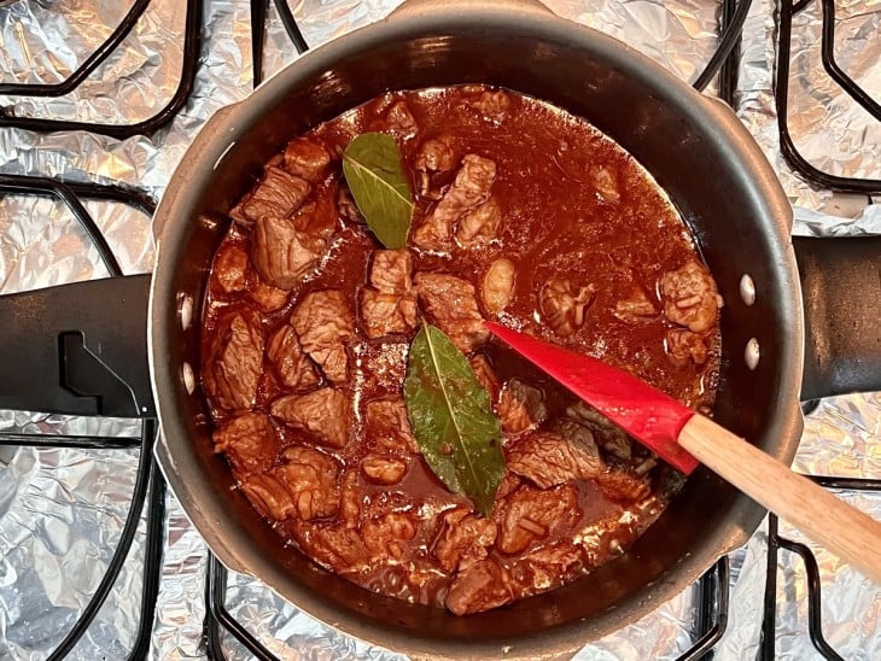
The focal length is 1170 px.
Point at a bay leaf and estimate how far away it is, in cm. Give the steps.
Pixel: (453, 417)
Edge pixels: (421, 328), (486, 514)
Span in pixels = sqrt((486 - 421)^2 + (514 - 328)^2) = 197 px
Actual span: about 7.6 cm
Depth = focal length * actual span / span in pixels = 1170 * 7.6 / 197 = 45.1 cm
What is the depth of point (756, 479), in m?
0.37
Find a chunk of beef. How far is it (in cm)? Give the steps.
Pixel: (234, 362)
Edge pixels: (227, 410), (243, 311)
Span in pixels = sqrt((243 - 227)^2 + (410 - 311)^2) = 100 px
Actual span: about 3.9 cm
Depth = focal length * actual span / span in pixels = 1170 * 3.9 / 100 = 45.6 cm
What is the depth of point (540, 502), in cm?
45.7
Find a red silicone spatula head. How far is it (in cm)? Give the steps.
Pixel: (611, 393)
Edge pixels: (488, 321), (698, 463)
Span in pixels = sqrt((698 - 488)^2 + (463 - 321)^2) = 254 px
Actual span: about 9.1 cm
Depth = focal length * actual span / span in pixels = 1170 * 9.1 / 254 = 41.9 cm
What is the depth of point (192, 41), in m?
0.48
